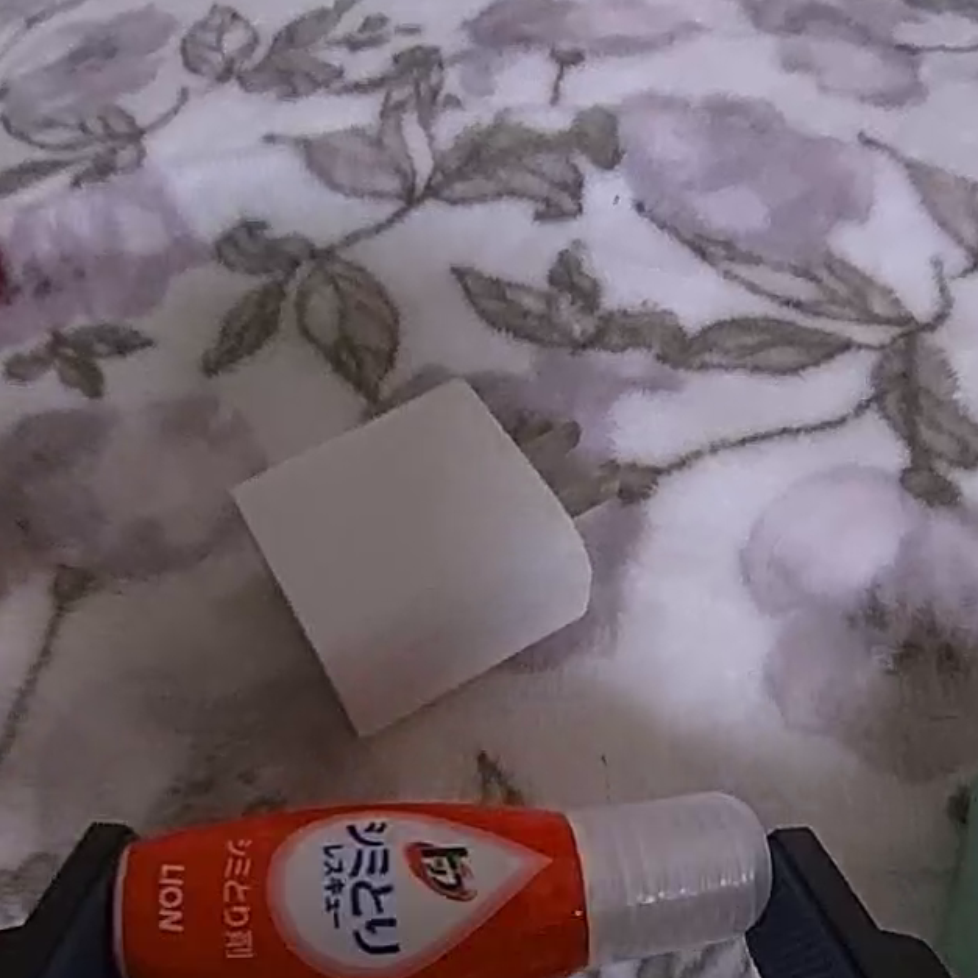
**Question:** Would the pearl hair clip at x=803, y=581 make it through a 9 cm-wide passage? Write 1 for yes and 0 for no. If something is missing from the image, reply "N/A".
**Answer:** N/A

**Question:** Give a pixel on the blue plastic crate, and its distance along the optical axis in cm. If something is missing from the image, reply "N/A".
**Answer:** N/A

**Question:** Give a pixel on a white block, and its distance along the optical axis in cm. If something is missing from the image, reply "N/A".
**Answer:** x=407, y=557, 13.6 cm

